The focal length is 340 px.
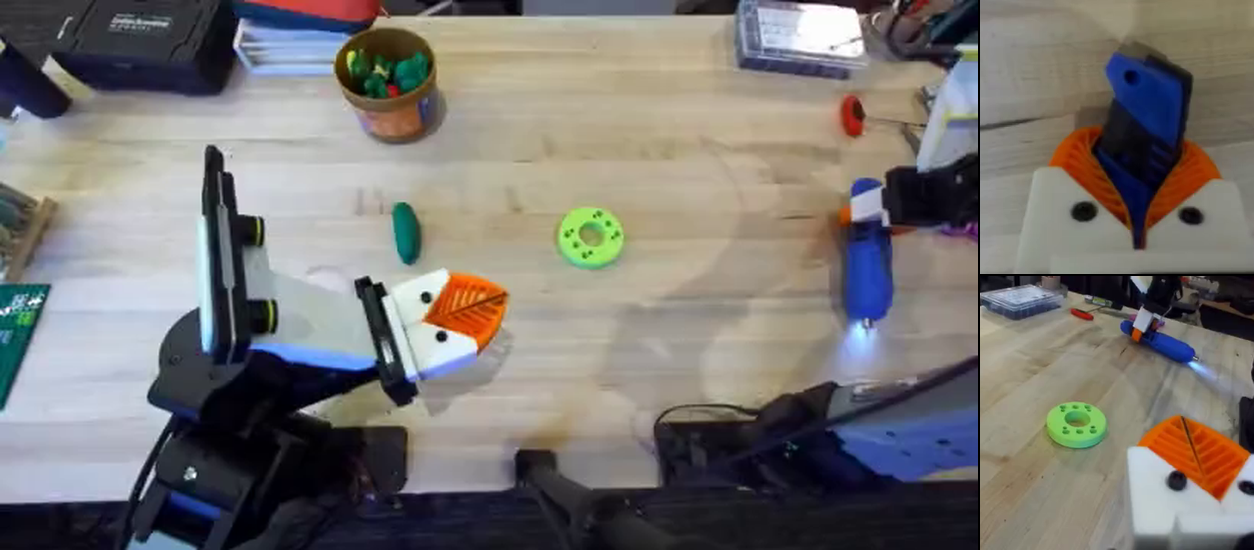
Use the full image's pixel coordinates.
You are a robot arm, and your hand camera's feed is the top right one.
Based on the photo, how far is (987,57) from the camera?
0.191 metres

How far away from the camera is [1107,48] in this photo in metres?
0.192

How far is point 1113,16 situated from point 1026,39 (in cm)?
5.0

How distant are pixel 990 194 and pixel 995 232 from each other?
0.030m

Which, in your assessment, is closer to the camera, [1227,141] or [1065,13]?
[1065,13]

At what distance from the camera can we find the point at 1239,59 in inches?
7.80

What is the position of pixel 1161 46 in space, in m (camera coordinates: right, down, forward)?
(0.026, -0.053, 0.193)

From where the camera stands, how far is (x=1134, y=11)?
18.4 centimetres

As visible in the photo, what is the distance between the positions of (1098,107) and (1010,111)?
0.052 metres

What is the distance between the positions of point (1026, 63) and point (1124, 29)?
5.9 cm

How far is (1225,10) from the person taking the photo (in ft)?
0.611

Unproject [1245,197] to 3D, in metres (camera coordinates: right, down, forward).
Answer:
(0.092, 0.044, 0.238)

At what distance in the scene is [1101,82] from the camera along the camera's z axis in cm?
19.9

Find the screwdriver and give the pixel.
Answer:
(1147,103)

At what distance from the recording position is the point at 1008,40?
7.39 inches

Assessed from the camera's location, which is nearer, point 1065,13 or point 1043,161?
point 1065,13

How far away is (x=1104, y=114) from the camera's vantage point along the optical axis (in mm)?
207
